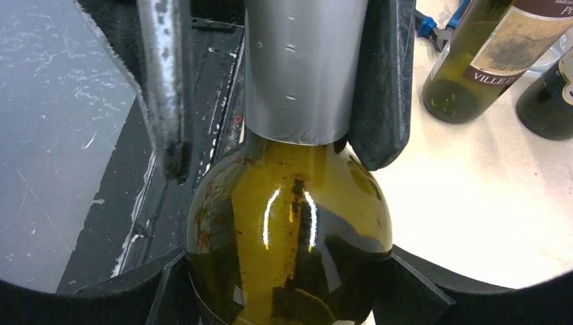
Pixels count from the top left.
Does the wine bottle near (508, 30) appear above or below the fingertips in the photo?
above
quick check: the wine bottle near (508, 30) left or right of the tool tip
right
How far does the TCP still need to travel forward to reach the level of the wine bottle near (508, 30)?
15.2 cm
